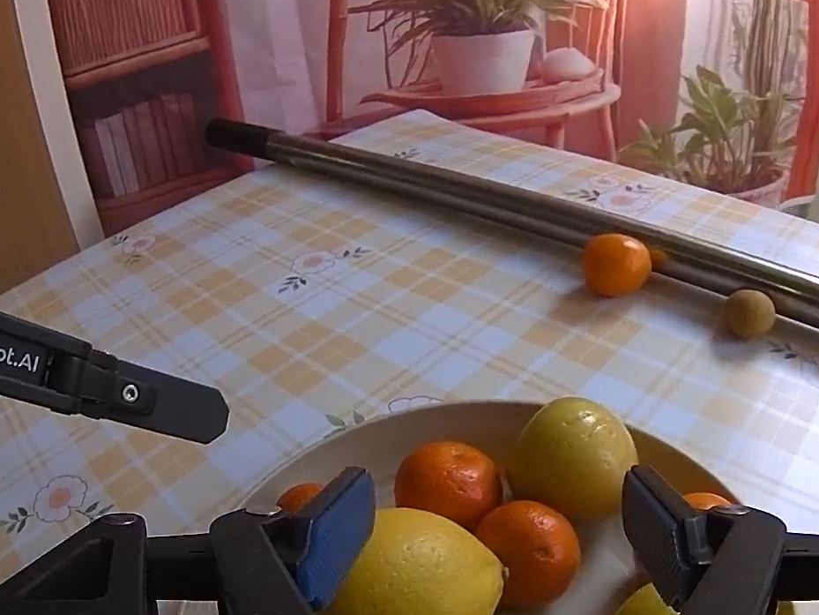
### Suppose something hits the small brown fruit near (x=748, y=313) on the side opposite the mandarin near (x=617, y=266). Does the small brown fruit near (x=748, y=313) move left or right in the image? Answer in JSON.
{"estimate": "left"}

### If you listed the objects in the order a Hebrew reader scans a line, which comes last, the small brown fruit near (x=748, y=313) or the mandarin near (x=617, y=266)? Answer in JSON.
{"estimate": "the mandarin"}

